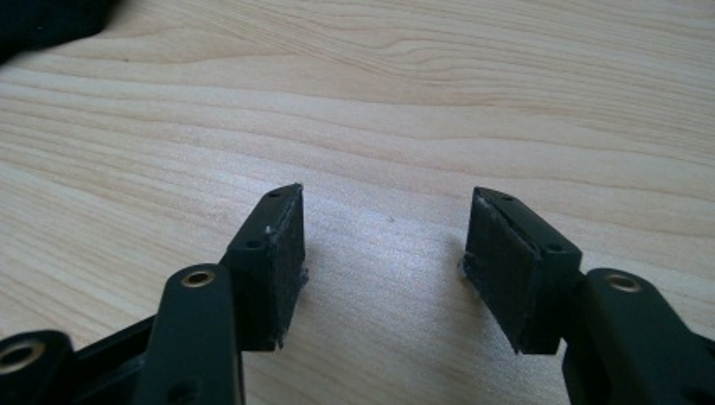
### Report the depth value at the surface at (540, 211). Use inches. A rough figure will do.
Approximately 5 inches.

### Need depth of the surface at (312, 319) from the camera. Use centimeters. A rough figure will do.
Approximately 10 centimeters.

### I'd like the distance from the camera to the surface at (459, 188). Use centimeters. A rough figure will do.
Approximately 12 centimeters.

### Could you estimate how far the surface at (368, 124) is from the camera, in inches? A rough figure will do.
Approximately 5 inches.

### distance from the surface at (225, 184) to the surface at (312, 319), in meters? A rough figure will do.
Approximately 0.05 meters.

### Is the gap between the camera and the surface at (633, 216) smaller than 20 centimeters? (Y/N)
Y.

